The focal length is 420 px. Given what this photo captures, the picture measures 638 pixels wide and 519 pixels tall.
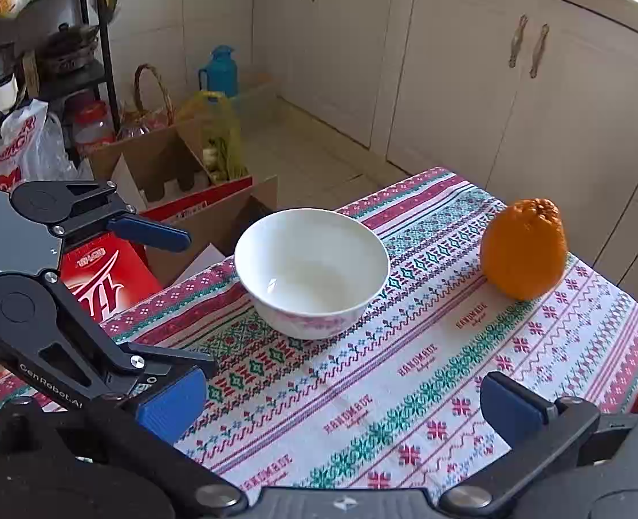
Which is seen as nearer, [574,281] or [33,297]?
[33,297]

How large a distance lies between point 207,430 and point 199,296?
11.8 centimetres

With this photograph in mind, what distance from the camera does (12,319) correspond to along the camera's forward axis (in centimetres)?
15.4

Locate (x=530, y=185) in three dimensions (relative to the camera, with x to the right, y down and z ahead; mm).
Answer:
(545, -196, 1000)

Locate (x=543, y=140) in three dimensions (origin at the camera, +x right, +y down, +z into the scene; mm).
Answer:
(545, -298, 917)

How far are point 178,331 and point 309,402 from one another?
116 millimetres

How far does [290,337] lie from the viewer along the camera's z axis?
0.31m

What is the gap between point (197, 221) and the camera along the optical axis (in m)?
0.74

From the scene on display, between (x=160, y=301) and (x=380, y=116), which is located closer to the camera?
(x=160, y=301)

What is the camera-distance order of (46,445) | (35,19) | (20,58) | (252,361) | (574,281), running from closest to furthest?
1. (46,445)
2. (252,361)
3. (574,281)
4. (20,58)
5. (35,19)

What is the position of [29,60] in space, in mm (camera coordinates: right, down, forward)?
(-899, -615, 986)

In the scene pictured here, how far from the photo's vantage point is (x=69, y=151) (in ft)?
3.87

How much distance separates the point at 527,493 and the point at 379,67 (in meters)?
1.35

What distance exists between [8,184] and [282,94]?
113.9cm

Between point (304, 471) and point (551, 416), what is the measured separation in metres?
0.20

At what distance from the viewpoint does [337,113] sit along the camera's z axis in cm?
149.6

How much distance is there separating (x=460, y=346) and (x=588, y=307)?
0.16 meters

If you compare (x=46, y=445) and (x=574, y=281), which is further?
(x=574, y=281)

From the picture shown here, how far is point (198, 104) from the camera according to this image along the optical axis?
1.21 meters

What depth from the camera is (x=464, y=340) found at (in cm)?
32.7

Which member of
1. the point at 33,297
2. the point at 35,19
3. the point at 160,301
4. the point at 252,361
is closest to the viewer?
the point at 33,297

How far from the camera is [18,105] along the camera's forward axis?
37.23 inches

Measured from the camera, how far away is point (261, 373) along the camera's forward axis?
0.971 ft
